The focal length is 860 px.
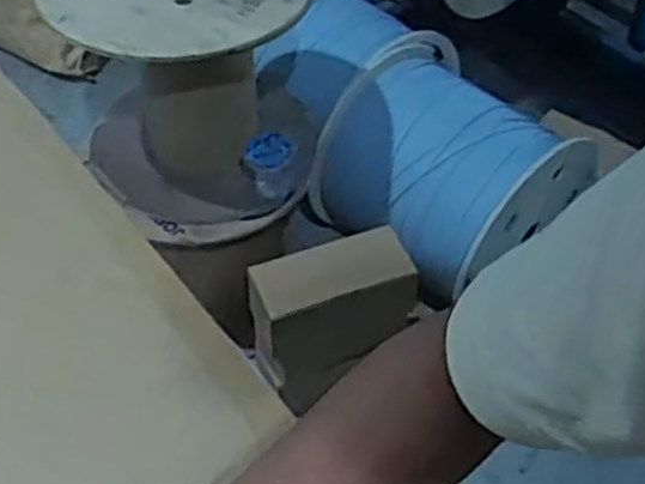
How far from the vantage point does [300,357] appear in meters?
1.225

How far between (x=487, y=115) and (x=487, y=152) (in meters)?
0.068

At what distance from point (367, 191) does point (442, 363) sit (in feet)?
3.518

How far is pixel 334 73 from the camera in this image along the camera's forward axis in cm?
141.6

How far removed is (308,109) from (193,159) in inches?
8.92

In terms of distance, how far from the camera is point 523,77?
1.687 m

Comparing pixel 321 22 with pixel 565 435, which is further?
pixel 321 22

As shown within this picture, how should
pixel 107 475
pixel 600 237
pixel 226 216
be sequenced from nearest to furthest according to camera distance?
1. pixel 600 237
2. pixel 107 475
3. pixel 226 216

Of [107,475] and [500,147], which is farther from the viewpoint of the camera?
[500,147]

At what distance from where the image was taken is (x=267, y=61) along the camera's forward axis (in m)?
1.408

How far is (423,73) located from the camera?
1363 millimetres

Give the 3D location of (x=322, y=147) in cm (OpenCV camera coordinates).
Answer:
(0.0, -15.4, 140.2)

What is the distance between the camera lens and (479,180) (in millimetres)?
1251

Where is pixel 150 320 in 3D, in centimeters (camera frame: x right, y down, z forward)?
(-10.6, 4.8, 53.4)

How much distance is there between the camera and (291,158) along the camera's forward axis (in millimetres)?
1155

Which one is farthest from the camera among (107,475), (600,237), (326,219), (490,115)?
(326,219)

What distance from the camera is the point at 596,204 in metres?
0.351

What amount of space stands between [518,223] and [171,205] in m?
0.498

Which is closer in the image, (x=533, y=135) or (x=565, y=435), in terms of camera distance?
(x=565, y=435)

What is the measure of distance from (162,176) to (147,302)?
2.283 feet

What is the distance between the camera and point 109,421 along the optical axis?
0.506 metres

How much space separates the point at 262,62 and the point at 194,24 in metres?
0.422

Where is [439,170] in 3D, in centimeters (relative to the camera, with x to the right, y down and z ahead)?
(17.3, -10.5, 126.1)
